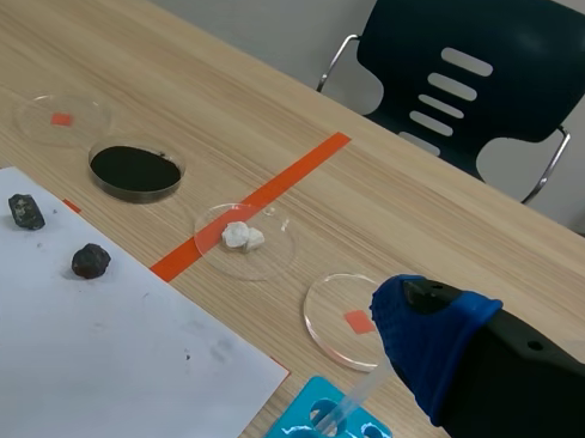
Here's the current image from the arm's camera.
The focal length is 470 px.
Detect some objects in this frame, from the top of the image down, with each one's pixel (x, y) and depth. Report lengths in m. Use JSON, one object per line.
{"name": "clear petri dish", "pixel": [55, 120], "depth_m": 0.457}
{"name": "petri dish with black powder", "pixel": [134, 169], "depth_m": 0.431}
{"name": "dark rock", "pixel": [26, 214], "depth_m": 0.352}
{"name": "white stone", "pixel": [236, 235], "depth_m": 0.389}
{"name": "white stone", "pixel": [255, 238], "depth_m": 0.392}
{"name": "clear petri dish", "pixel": [276, 254], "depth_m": 0.401}
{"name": "dark rock", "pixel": [91, 261], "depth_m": 0.337}
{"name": "clear petri dish", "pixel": [336, 306], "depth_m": 0.376}

